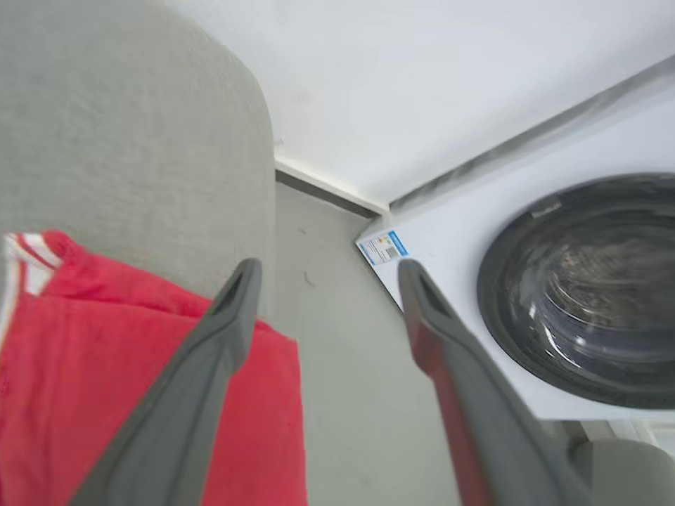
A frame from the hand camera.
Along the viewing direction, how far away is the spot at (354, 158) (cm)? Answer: 72.2 cm
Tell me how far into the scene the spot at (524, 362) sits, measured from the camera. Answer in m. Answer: 0.747 m
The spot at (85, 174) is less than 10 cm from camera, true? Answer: No
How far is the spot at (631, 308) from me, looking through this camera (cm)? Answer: 60.0 cm
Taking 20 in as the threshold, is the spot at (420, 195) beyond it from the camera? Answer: Yes
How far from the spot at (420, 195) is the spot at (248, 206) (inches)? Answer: 22.5 in
